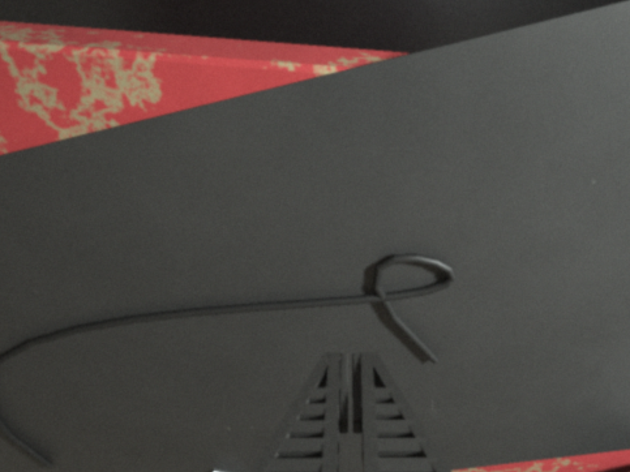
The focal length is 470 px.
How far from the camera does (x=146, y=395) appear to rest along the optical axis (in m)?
0.269

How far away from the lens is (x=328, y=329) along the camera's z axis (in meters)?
0.230

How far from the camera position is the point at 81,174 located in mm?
190

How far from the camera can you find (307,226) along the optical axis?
19.7 centimetres

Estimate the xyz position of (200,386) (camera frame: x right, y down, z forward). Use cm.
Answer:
(-6.3, 8.4, 26.2)

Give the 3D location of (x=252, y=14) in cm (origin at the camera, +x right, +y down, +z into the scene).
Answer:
(-12.4, -44.6, 100.0)

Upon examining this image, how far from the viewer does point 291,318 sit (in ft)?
0.747

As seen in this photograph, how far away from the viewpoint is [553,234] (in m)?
0.191

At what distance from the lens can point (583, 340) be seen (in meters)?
0.225

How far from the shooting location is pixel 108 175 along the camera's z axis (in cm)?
18.9

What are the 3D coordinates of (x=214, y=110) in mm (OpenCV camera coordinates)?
(-35, -44, 172)

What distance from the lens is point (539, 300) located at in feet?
0.695

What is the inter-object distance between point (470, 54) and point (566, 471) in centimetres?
28.5
